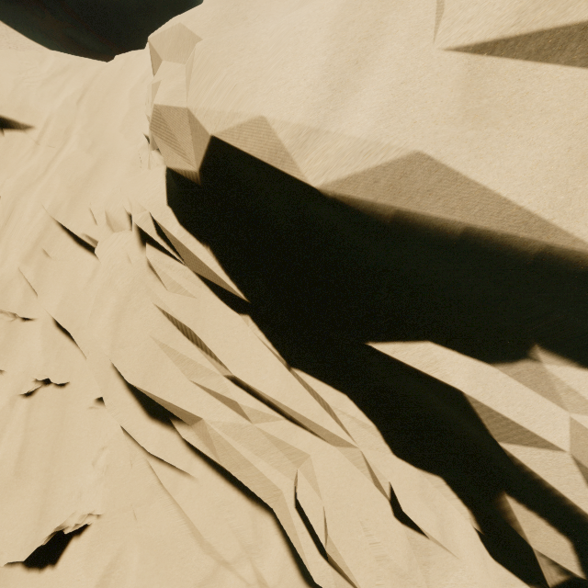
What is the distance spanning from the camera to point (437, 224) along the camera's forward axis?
2.31m

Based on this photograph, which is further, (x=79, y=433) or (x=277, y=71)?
(x=79, y=433)

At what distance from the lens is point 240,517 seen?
19.2 feet

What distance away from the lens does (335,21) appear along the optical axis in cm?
264

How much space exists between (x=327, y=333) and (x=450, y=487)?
2.77 meters

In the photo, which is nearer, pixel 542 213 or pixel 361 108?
pixel 542 213

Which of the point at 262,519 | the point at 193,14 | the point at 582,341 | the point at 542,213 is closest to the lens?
the point at 542,213

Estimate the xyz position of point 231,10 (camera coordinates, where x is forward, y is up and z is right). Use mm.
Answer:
(3732, 3598, -787)

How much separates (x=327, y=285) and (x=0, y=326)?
33.6 feet

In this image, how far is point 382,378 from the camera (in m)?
3.93

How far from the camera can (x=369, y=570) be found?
409 centimetres

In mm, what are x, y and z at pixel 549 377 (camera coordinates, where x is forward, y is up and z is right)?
(2715, -768, 2363)

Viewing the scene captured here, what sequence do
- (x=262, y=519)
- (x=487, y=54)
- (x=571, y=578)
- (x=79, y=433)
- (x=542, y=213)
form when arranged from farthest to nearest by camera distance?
(x=79, y=433) > (x=262, y=519) > (x=571, y=578) > (x=487, y=54) > (x=542, y=213)

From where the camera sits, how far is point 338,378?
173 inches

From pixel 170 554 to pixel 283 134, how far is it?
8437 mm

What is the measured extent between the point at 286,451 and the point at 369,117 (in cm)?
473

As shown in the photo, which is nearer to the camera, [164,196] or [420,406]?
[420,406]

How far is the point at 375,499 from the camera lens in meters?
4.38

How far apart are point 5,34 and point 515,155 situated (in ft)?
127

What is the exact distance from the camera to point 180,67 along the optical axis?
160 inches

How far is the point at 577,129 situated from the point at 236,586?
876cm

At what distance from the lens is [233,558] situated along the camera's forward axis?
5875 mm

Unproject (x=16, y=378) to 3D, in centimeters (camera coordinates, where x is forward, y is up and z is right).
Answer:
(775, -224, -733)
